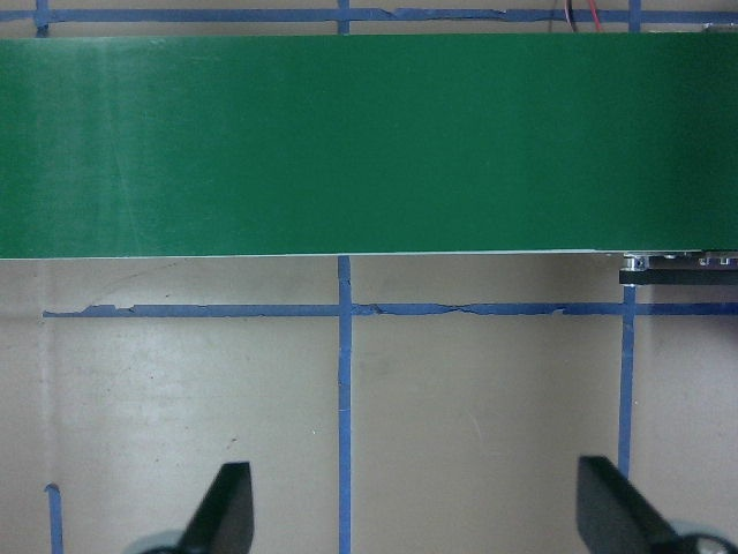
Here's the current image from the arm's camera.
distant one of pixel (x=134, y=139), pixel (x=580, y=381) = Pixel (x=580, y=381).
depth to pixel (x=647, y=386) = 45.4 cm.
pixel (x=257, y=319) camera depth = 44.8 cm.
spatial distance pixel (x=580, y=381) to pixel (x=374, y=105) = 28.5 cm.
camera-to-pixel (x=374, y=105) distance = 36.5 cm.
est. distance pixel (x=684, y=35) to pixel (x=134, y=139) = 38.3 cm.
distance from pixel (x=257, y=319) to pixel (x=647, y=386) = 33.6 cm.
